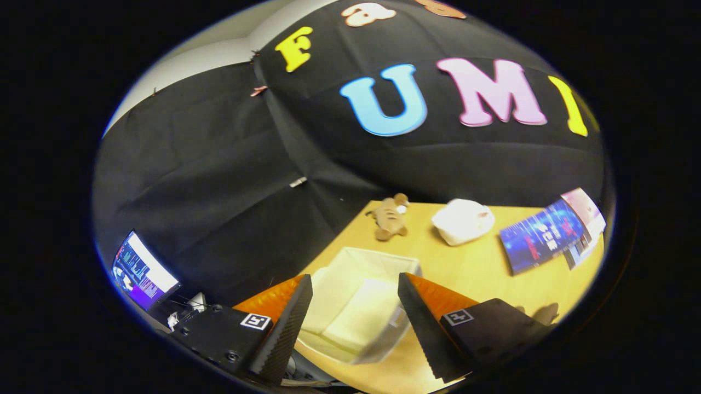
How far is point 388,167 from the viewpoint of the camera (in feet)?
2.661

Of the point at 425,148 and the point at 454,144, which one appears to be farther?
the point at 425,148

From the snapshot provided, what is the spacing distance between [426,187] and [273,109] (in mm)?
1087

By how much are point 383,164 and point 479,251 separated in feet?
1.942

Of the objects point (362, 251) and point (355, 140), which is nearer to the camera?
point (362, 251)

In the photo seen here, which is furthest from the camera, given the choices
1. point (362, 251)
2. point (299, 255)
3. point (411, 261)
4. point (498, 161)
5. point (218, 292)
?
point (299, 255)

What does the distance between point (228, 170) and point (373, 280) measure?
36.17 inches

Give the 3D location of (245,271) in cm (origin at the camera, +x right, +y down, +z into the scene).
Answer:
(-59.4, 41.5, 77.6)

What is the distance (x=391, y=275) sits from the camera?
0.419 m

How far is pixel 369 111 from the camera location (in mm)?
673

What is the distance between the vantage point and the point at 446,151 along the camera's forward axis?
1.972 feet

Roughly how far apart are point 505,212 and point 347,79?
0.893 metres

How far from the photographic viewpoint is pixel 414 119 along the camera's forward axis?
592 millimetres

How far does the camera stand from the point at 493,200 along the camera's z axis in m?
0.585

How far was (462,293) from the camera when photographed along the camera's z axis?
33.3 cm

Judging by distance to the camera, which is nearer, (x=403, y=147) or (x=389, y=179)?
(x=403, y=147)

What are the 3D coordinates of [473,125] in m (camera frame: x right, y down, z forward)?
(0.416, -0.318, 0.473)

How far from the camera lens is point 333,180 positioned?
3.509ft

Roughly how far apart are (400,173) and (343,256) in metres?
0.545

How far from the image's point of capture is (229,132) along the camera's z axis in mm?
776

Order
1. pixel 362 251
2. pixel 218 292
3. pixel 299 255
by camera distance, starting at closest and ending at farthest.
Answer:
pixel 362 251 < pixel 218 292 < pixel 299 255

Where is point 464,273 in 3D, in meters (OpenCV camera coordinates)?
(0.290, 0.212, 0.382)

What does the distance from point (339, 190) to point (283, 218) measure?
387mm
